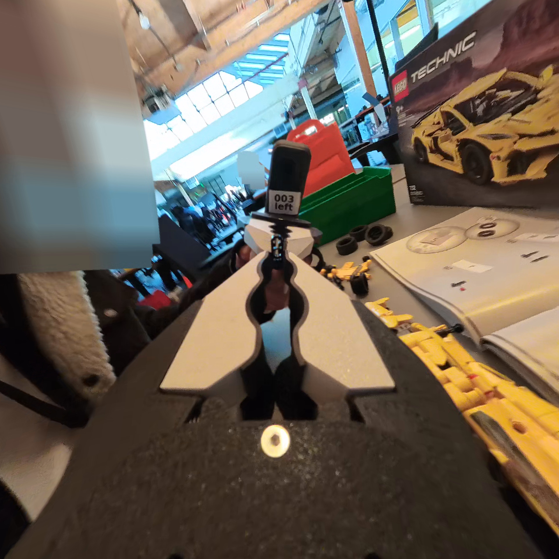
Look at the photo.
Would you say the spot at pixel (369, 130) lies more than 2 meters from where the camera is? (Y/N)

Y

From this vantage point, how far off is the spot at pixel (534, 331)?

It's 0.18 meters away.

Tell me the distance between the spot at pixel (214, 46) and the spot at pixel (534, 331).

Roughly 5.79 meters.

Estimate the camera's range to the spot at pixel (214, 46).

Around 4.06 meters.

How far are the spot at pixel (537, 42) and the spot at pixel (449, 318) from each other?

I get 0.33 meters.

